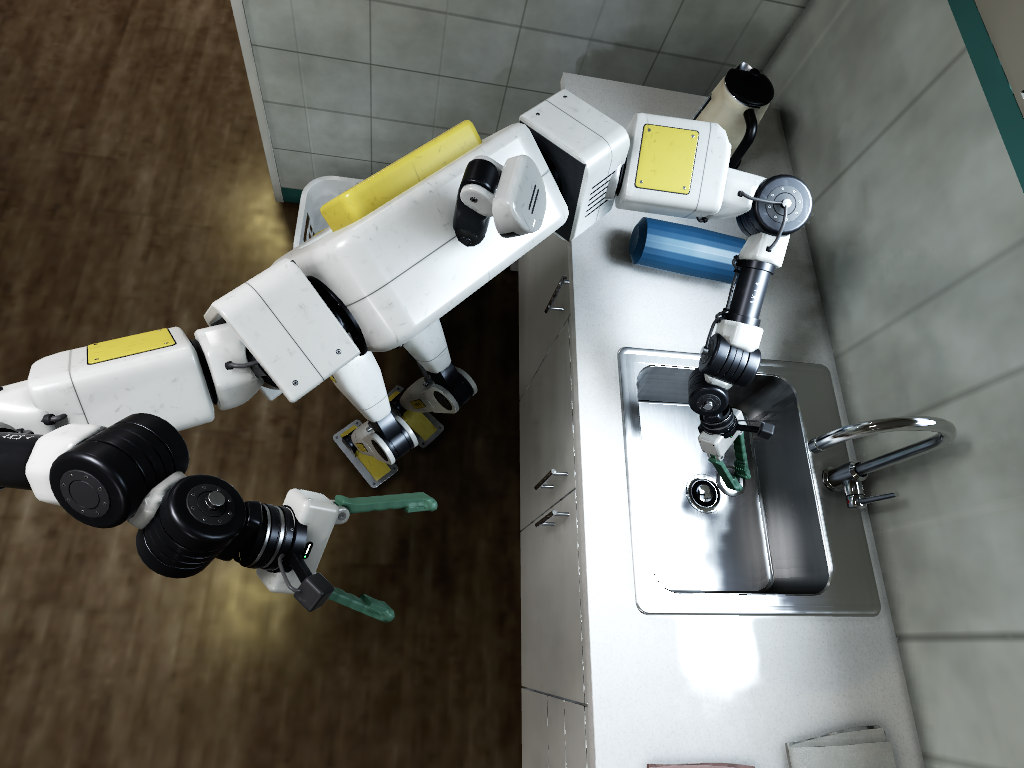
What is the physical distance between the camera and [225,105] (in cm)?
247.0

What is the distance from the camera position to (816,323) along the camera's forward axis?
1.465 m

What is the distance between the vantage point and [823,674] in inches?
45.32

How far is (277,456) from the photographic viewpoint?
6.547 ft

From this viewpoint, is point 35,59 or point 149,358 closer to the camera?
point 149,358

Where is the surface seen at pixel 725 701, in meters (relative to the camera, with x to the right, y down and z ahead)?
(0.376, 0.559, 1.098)

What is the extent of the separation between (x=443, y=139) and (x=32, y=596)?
174.8 centimetres

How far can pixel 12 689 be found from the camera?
5.367ft

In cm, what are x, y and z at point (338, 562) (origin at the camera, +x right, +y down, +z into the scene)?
(-53.1, 54.7, 191.2)

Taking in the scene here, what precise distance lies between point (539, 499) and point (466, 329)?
2.734ft

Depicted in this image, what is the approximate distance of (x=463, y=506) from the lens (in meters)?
2.053

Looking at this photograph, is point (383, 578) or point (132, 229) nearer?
point (383, 578)

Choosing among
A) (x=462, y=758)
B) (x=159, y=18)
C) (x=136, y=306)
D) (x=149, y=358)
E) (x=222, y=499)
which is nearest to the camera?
(x=222, y=499)

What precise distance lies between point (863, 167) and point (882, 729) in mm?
1140

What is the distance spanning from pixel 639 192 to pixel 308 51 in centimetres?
122.5

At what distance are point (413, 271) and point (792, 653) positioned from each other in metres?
0.972

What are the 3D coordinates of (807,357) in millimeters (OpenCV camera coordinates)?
(673, -60, 1422)

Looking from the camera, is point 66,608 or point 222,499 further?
point 66,608

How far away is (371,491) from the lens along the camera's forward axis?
201.2 cm

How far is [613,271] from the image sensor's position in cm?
140.6

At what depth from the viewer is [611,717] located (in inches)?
41.40

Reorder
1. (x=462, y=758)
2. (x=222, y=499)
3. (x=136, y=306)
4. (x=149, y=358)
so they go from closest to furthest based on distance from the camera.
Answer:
(x=222, y=499), (x=149, y=358), (x=462, y=758), (x=136, y=306)

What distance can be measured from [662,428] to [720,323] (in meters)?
0.409
